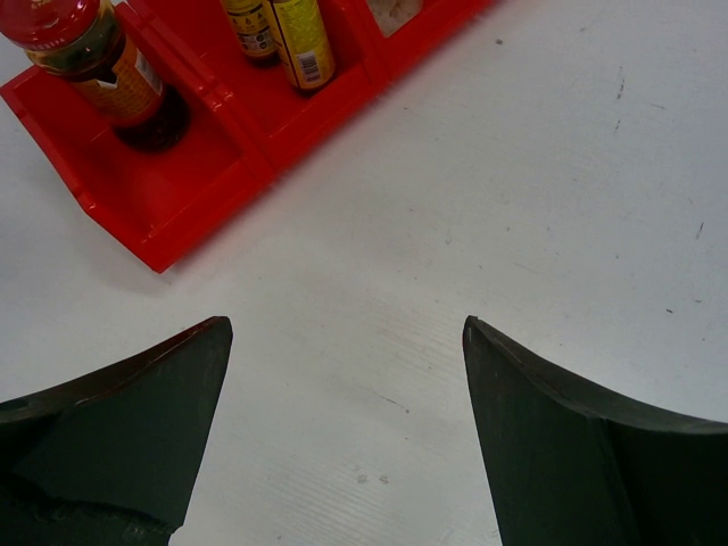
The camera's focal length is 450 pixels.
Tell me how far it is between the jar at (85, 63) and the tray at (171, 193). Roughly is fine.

That's roughly 11 centimeters.

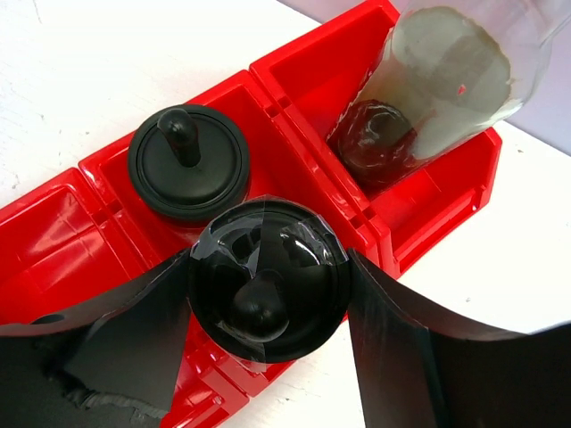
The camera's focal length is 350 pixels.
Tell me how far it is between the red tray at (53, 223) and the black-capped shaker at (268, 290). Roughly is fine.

That's roughly 18 centimeters.

